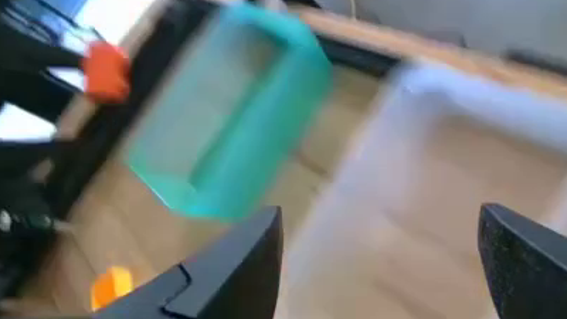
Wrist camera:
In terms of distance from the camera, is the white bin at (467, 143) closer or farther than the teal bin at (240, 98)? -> closer
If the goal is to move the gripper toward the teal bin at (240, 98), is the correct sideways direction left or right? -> left
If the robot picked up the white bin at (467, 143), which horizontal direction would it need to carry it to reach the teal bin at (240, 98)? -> left
